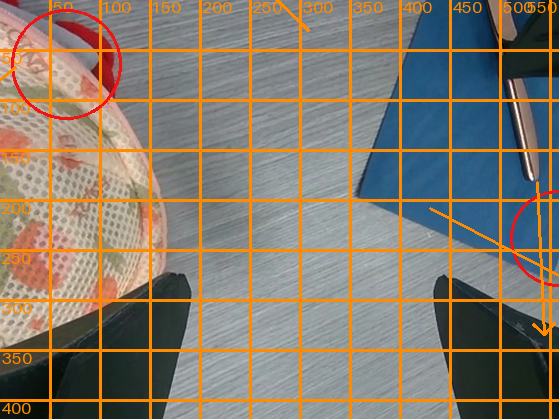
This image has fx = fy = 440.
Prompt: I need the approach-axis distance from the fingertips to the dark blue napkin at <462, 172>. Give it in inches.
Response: About 6.1in.

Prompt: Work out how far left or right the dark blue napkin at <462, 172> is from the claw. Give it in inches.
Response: 4.3in to the right.

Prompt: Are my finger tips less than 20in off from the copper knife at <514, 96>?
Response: Yes.

